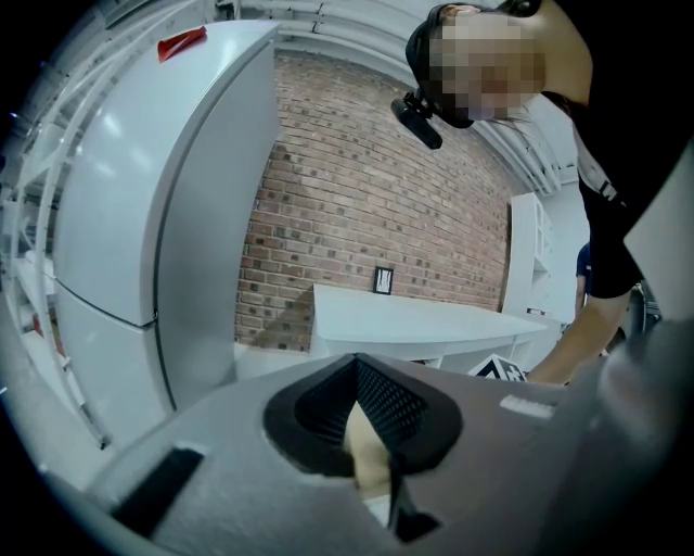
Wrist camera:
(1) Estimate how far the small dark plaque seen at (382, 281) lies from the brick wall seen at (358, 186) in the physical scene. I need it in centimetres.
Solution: 55.2 cm
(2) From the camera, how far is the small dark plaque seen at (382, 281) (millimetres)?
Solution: 898 mm
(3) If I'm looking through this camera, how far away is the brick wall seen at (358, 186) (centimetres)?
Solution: 84.1 cm
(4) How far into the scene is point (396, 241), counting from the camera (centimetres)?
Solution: 92.8 cm
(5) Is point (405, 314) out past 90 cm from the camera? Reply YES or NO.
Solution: NO
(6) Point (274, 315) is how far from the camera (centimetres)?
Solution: 78.2 cm
